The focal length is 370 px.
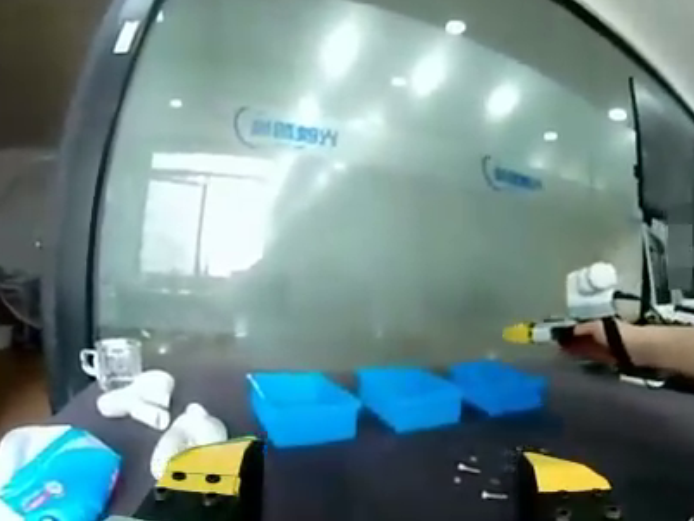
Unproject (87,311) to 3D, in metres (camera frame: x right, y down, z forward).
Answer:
(-0.532, 0.088, 0.602)

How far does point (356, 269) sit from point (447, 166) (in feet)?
1.189

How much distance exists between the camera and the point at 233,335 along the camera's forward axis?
73.8cm

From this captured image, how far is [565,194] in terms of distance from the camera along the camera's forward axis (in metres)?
1.041

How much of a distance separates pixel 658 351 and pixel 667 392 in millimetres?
370

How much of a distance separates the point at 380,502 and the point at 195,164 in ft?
2.305

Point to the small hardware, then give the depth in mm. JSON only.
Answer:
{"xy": [466, 468], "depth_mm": 341}

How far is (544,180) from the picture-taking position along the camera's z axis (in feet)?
3.315

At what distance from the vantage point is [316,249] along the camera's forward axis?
31.28 inches

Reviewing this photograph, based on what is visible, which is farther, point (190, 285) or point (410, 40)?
point (410, 40)

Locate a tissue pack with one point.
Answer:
[42, 489]

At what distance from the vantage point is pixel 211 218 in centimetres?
72.7

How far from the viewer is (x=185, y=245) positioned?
0.711 meters

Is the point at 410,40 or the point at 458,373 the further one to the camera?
the point at 410,40

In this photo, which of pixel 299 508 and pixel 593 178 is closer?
pixel 299 508

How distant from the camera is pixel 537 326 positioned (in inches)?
18.62

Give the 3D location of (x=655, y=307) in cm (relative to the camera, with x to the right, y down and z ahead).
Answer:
(76.1, 10.2, 66.8)

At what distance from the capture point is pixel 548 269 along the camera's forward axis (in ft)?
3.304

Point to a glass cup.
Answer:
(113, 359)

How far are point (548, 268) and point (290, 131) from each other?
2.738 feet
